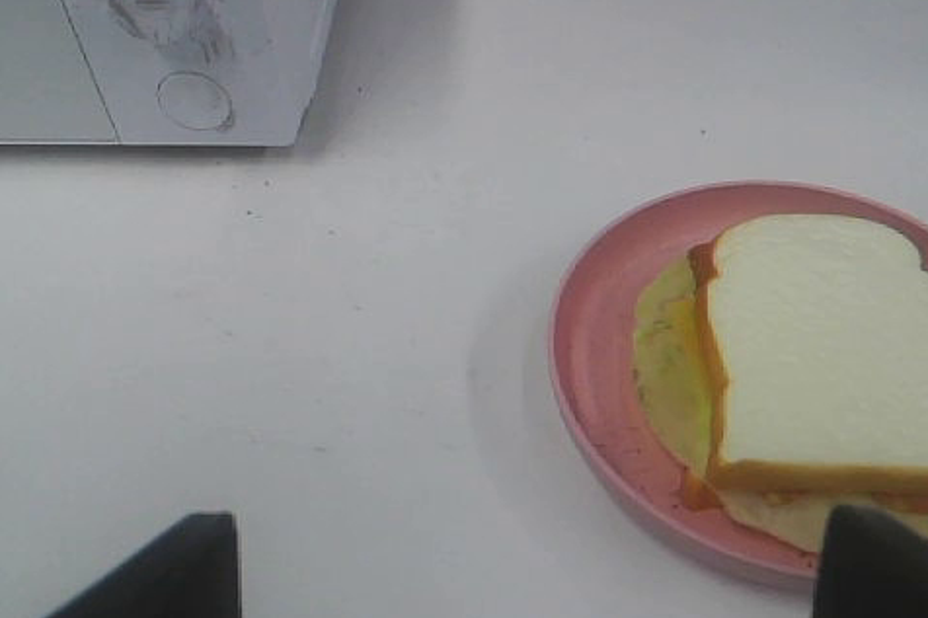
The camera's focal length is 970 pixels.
the sandwich at pixel (841, 355) lateral side relative to the gripper: right
the sandwich at pixel (841, 355) along-axis offset from the jaw tips: 253 mm
